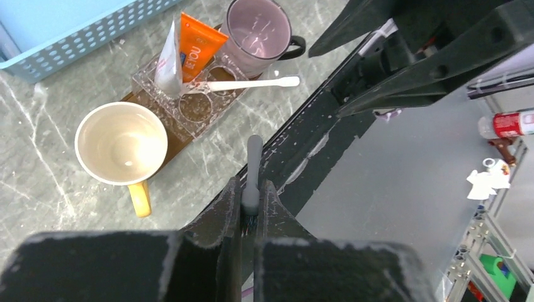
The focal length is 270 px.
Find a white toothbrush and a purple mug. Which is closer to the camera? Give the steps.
White toothbrush: at (201, 87), depth ≈ 31.8 cm
Purple mug: at (256, 26), depth ≈ 40.2 cm
Depths: 31.8 < 40.2
Answer: white toothbrush
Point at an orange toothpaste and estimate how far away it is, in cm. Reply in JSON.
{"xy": [203, 40], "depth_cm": 26.9}
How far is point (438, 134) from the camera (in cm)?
63.9
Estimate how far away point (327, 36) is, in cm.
21.5
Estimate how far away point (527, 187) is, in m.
0.772
